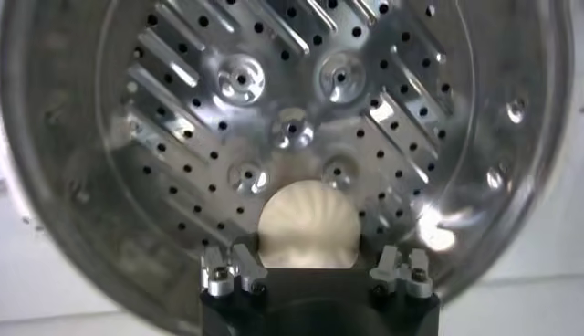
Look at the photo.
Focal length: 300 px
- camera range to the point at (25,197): 157 millimetres.
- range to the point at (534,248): 472 millimetres.
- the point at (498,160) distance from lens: 202 millimetres.
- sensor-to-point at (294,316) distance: 126 millimetres.
